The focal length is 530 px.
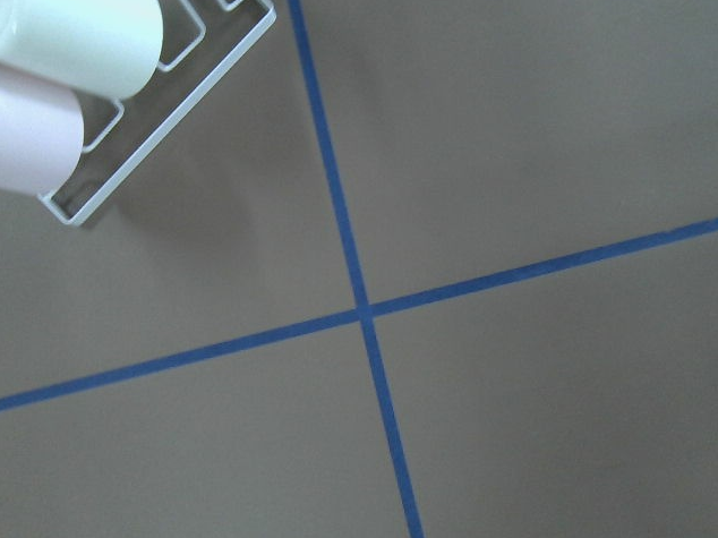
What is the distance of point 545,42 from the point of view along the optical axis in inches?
15.98

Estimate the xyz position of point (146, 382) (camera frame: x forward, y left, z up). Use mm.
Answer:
(407, 164, -88)

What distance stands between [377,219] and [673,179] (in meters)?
0.22

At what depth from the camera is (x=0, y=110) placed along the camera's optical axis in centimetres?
28.5

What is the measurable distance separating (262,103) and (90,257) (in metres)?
0.18

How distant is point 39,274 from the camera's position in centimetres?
41.7

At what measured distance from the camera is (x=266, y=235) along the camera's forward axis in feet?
1.34

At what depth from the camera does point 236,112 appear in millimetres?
416

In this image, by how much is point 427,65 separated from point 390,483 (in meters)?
0.32

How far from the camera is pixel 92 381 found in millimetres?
410

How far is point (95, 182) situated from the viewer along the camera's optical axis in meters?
0.41

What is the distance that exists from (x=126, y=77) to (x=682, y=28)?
40.2cm

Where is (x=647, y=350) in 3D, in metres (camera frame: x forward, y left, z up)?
(0.390, -0.214, -0.060)

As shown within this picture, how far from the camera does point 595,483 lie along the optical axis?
387 millimetres

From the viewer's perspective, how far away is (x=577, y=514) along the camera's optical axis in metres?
0.39

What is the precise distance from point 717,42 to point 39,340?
573 millimetres

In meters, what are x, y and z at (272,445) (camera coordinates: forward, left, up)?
(0.400, 0.066, -0.134)

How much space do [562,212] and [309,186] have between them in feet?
0.63
